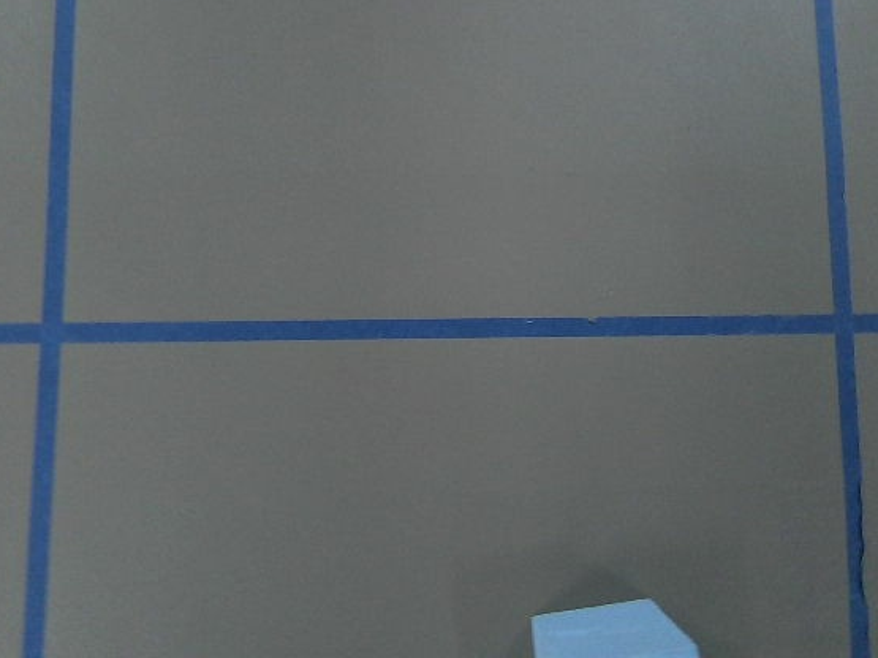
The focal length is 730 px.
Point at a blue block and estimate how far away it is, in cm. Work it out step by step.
Pixel: (624, 630)
Edge pixels: (532, 628), (677, 628)
Span in pixels = 677 − 532 = 145 px
True span ≈ 7.4 cm
Depth = focal length × true span / span in pixels = 730 × 7.4 / 145 = 37.3 cm
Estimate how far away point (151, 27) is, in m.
0.373
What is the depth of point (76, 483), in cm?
35.3
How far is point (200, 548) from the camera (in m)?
0.354
